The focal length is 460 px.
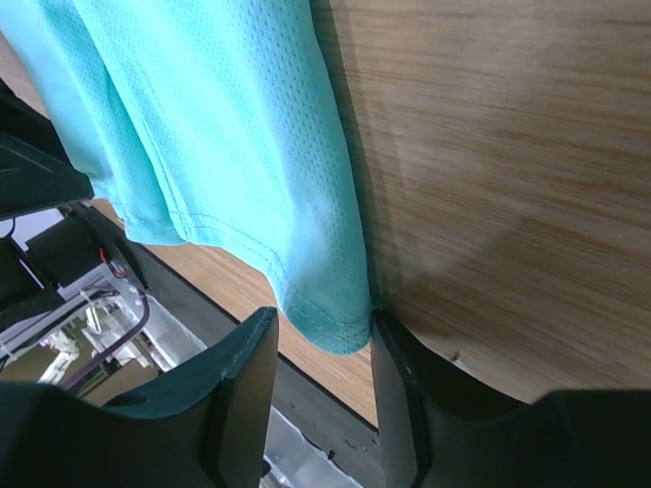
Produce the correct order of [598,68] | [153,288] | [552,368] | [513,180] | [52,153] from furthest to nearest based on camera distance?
[153,288] → [52,153] → [552,368] → [513,180] → [598,68]

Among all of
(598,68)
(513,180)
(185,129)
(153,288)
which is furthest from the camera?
(153,288)

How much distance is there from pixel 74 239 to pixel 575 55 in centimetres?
51.1

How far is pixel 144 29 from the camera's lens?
0.132m

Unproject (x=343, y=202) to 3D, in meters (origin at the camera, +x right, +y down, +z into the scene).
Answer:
(0.004, -0.010, 0.111)

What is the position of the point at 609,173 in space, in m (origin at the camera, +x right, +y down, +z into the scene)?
(0.042, -0.011, 0.068)

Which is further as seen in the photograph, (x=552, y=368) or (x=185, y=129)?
(x=185, y=129)

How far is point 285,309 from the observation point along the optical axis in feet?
0.492

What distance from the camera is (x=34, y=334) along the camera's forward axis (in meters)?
0.682

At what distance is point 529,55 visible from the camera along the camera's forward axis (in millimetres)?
66

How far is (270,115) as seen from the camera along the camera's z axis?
0.102 meters

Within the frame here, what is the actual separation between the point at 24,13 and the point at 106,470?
0.712 feet

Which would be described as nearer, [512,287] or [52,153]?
[512,287]

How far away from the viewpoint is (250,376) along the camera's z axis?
98 mm

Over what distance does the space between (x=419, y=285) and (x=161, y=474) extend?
83mm

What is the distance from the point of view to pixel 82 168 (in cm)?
24.0

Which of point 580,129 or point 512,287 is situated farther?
point 512,287

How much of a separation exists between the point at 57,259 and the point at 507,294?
19.09 inches

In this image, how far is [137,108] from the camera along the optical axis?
6.48 inches

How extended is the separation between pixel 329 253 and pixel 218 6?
61 millimetres

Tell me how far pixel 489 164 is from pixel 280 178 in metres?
0.055

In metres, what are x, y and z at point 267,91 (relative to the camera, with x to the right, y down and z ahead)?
(-0.012, -0.032, 0.098)

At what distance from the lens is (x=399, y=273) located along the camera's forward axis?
0.127m
